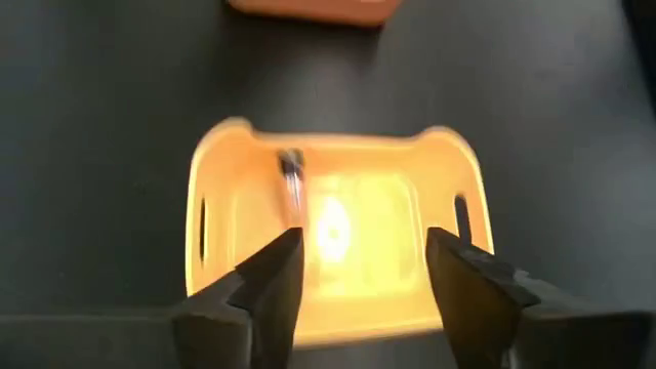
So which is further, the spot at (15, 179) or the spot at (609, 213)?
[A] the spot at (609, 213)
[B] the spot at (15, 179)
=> [A]
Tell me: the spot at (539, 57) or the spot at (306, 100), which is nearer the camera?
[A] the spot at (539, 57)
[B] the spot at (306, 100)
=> [B]
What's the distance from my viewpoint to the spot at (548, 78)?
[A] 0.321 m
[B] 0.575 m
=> [A]
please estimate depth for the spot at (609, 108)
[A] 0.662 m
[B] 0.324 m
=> [B]
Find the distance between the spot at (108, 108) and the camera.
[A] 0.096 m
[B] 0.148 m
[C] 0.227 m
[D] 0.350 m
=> [C]
